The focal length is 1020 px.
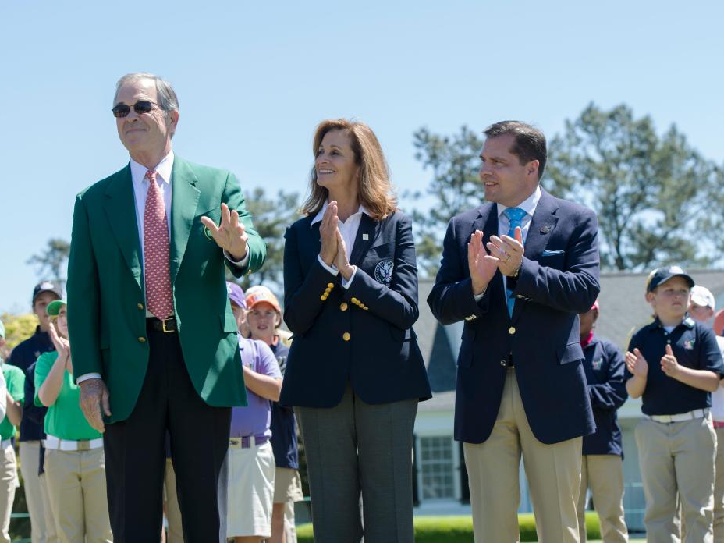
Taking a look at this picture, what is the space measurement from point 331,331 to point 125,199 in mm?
1189

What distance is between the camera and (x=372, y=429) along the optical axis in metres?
4.98

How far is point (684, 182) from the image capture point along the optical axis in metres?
54.7

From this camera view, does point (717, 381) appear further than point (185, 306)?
Yes

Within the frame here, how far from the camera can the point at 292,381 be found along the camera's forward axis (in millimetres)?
5082

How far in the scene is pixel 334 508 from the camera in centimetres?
502

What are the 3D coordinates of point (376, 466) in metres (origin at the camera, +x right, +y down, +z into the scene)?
(0.07, 0.95, 4.97)

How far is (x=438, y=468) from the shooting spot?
83.8 feet

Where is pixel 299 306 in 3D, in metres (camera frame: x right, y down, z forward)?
(-0.31, 0.18, 5.05)

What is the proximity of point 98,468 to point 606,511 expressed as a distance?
432 cm

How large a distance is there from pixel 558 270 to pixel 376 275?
3.11 ft

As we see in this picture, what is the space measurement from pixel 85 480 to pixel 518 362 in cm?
391

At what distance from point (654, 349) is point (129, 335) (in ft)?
17.6

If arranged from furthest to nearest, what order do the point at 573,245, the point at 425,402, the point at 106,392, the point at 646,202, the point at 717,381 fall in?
the point at 646,202 > the point at 425,402 > the point at 717,381 > the point at 573,245 > the point at 106,392

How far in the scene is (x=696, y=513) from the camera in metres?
8.14

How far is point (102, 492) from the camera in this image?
7610 millimetres

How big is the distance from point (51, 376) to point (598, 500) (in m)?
4.74

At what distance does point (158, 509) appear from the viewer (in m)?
4.61

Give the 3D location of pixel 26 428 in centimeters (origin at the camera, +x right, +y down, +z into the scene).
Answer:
(-308, 144, 939)

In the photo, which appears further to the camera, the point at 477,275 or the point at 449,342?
the point at 449,342

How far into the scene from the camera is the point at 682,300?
8.64 m

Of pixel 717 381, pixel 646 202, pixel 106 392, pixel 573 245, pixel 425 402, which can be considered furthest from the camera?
pixel 646 202

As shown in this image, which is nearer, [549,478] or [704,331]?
[549,478]
